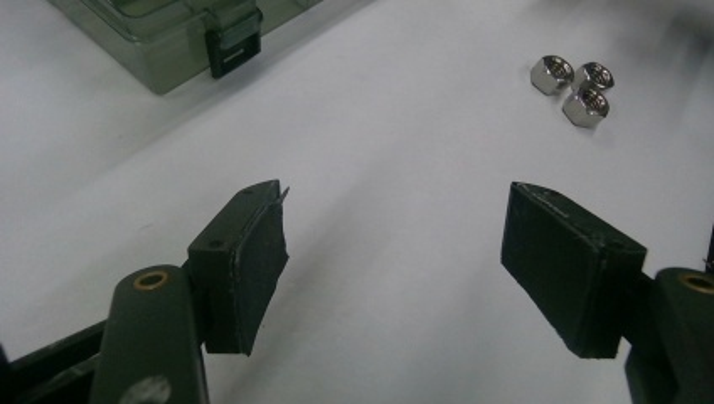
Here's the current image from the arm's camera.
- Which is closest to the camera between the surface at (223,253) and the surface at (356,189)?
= surface at (223,253)
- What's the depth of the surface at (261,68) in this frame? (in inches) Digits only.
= 6.9
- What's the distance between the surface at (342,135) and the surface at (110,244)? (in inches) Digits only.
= 4.0
